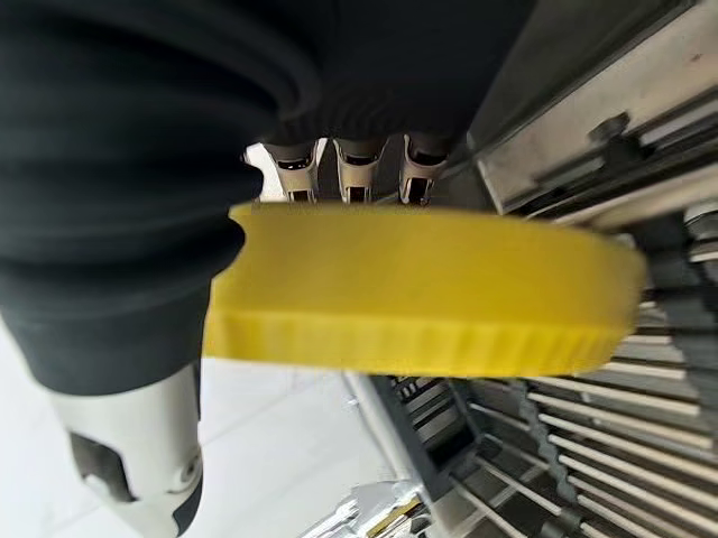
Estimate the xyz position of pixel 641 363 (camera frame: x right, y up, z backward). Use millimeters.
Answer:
(129, -33, -153)

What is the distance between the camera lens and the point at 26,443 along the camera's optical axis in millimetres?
384

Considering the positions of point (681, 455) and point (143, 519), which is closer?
point (143, 519)

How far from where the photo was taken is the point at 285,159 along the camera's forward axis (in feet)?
0.414

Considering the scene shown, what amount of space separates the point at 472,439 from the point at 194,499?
0.305 m

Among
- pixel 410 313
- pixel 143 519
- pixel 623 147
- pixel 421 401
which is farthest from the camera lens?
pixel 421 401

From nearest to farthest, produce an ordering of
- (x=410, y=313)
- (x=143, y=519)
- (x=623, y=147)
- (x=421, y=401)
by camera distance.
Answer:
(x=143, y=519) < (x=410, y=313) < (x=623, y=147) < (x=421, y=401)

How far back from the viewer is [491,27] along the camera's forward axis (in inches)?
2.49

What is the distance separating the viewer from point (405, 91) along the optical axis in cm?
7.9

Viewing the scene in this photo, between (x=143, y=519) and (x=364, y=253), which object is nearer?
(x=143, y=519)

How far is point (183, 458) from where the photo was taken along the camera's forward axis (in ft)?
0.241

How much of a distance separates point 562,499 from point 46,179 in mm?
316

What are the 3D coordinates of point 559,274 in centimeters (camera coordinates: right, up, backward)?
(6.2, 0.4, -10.1)

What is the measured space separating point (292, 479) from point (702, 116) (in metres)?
0.484

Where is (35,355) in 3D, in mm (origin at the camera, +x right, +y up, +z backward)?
(-46, -10, -53)

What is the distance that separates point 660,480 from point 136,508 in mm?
224

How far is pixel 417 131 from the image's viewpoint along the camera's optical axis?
101 millimetres

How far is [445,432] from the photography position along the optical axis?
32.2 centimetres

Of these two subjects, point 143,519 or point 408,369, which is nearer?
point 143,519

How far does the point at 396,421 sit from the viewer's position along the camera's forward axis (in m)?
0.310

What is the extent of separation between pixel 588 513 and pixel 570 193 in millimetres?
205

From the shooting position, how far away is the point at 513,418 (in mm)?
280

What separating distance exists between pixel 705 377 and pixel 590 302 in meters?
0.070
